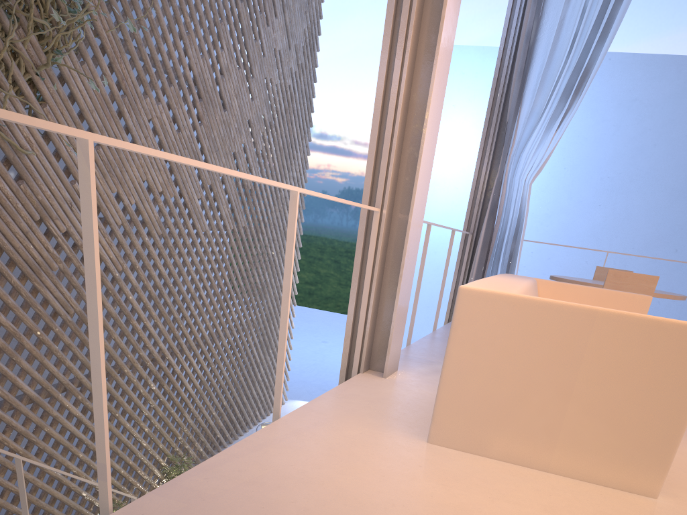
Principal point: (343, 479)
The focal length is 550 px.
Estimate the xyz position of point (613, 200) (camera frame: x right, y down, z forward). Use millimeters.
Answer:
(3944, -4080, 8062)

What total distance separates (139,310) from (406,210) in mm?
1938

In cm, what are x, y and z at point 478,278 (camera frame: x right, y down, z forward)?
(77, -116, 318)

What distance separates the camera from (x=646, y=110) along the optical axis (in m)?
7.58

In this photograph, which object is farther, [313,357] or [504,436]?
[313,357]

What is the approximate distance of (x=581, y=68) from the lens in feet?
9.14

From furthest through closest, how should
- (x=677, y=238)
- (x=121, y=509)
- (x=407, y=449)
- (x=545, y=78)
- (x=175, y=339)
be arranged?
(x=677, y=238) > (x=175, y=339) > (x=545, y=78) > (x=407, y=449) > (x=121, y=509)

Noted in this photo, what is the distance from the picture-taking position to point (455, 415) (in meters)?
1.23

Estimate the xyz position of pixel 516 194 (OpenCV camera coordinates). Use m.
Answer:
(0.98, -1.60, 3.10)

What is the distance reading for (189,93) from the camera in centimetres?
317

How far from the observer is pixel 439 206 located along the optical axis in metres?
8.89

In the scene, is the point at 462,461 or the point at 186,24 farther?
the point at 186,24

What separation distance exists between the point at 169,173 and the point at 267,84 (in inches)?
61.2

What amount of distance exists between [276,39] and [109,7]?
1890 millimetres

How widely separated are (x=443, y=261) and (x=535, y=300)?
8793mm

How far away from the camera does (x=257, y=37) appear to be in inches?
145

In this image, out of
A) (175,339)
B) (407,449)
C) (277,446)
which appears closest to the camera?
(277,446)

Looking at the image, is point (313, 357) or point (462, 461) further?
point (313, 357)

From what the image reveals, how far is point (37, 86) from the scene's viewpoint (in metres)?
2.13

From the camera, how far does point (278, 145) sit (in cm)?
442

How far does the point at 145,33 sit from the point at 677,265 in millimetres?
8028

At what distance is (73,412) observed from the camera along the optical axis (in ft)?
8.93

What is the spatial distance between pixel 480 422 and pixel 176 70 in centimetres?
293
